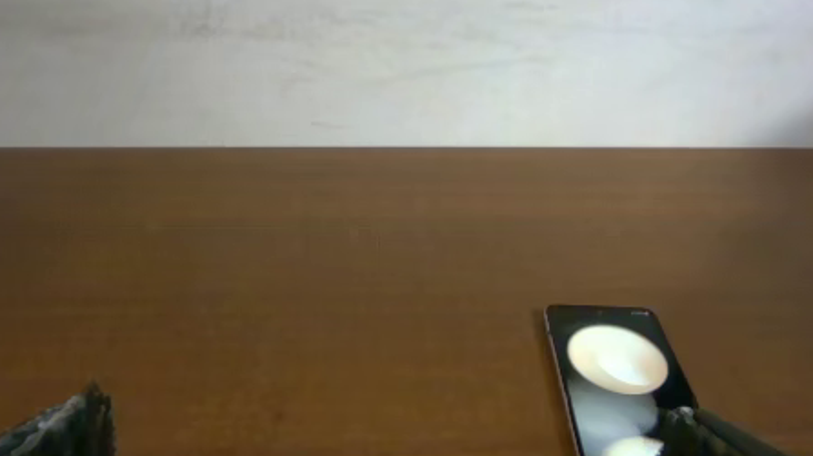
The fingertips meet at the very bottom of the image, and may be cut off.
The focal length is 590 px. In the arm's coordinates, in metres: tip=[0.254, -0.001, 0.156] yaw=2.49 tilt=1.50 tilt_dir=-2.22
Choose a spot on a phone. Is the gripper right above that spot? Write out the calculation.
Phone: pixel (622, 378)
Spot straight below the gripper: below the picture
Offset right in the picture ≈ 0.125 m
Offset up in the picture ≈ 0.179 m
Picture right, in the arm's axes = (cos(yaw), sin(yaw)) = (cos(2.49), sin(2.49)) = (-0.795, 0.606)
Picture up, in the arm's axes = (-sin(yaw), cos(yaw)) = (-0.606, -0.795)
Move = offset right · picture right + offset up · picture up = 0.125 · (-0.795, 0.606) + 0.179 · (-0.606, -0.795) = (-0.208, -0.067) m
New position = tip + move = (0.254, -0.001) + (-0.208, -0.067) = (0.046, -0.068) m
Distance to move = √((-0.208)² + (-0.067)²) = 0.219 m
Lined up (within 0.02 m)? 0.219 ≥ 0.02, so no
